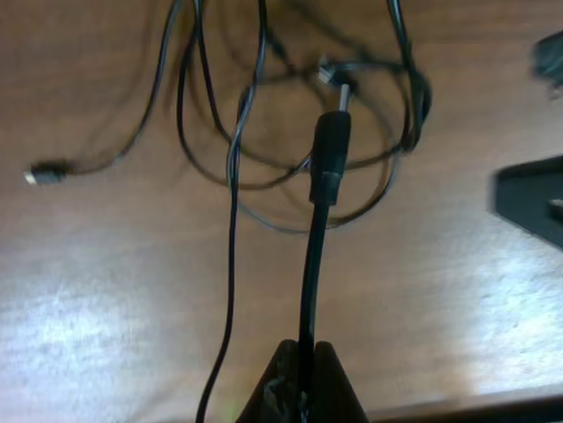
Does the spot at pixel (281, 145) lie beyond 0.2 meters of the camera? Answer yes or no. yes
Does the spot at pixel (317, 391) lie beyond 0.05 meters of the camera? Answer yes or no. yes
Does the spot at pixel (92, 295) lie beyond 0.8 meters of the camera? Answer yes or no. no
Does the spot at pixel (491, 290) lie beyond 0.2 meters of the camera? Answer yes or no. yes
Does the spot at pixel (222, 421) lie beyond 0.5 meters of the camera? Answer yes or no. no
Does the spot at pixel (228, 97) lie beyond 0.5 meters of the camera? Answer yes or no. no
